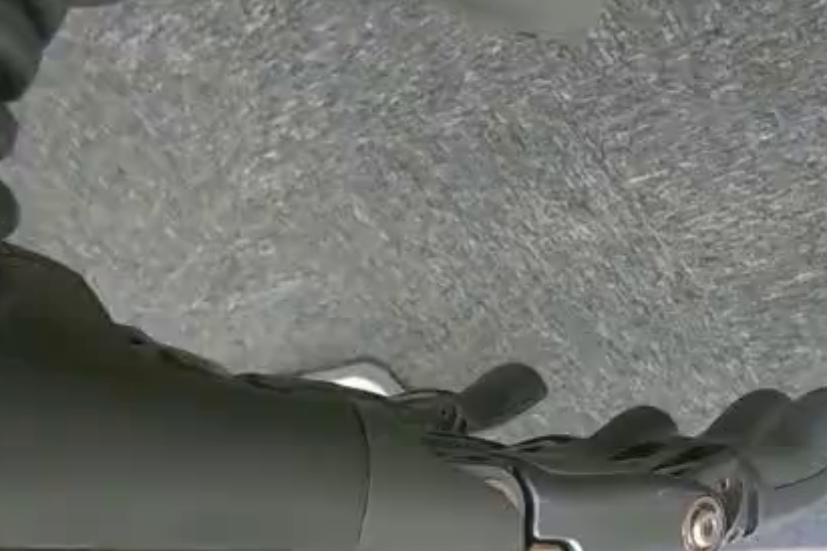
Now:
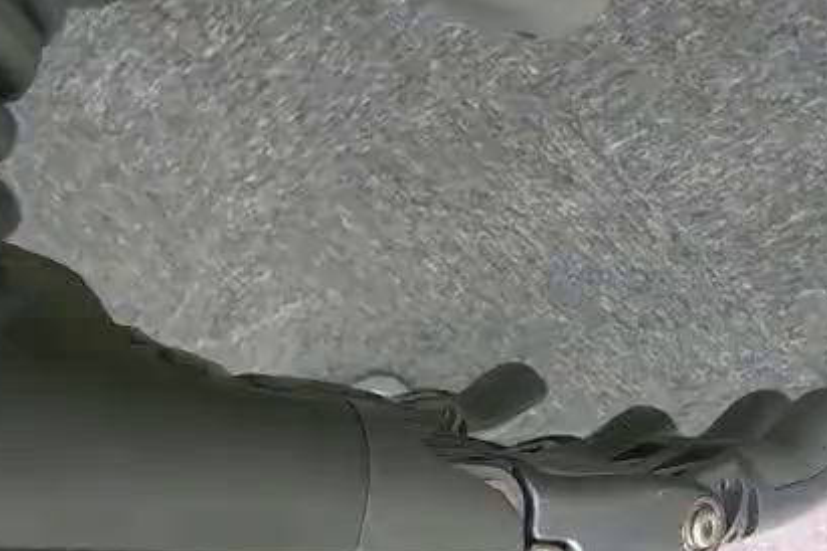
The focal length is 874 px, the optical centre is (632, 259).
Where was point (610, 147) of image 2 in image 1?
[630, 181]
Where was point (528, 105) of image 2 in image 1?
[555, 129]
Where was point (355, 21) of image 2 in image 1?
[396, 21]
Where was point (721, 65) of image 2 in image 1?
[751, 120]
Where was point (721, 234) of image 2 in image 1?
[727, 281]
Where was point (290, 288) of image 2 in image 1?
[292, 266]
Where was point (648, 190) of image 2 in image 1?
[662, 228]
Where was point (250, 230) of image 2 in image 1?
[262, 204]
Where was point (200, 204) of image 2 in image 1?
[216, 171]
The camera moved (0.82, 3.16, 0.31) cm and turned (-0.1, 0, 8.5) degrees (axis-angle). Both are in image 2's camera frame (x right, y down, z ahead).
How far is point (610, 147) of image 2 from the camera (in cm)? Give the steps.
Same point in image 1: (630, 181)
Lens distortion: small
Corrected for the turn = (630, 181) rotated by (0.1, 0, -8.5) degrees = (618, 181)
Disparity in y = 181 - 147 = 34 px
Pixels from centre = 181 - 259 = -78 px
Depth = (focal length · move down - pixels from centre · move ahead) / disparity = (874 · 3.16 - (-78) · 0.31) / 34 = (2761.84 - (-24.18)) / 34 = 2786.02 / 34 = 81.9 cm
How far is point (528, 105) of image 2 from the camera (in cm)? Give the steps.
Same point in image 1: (555, 129)
Lens distortion: small
Corrected for the turn = (555, 129) rotated by (0.1, 0, -8.5) degrees = (536, 140)
Disparity in y = 140 - 105 = 35 px
Pixels from centre = 140 - 259 = -119 px
Depth = (focal length · move down - pixels from centre · move ahead) / disparity = (874 · 3.16 - (-119) · 0.31) / 35 = (2761.84 - (-36.89)) / 35 = 2798.73 / 35 = 80.0 cm
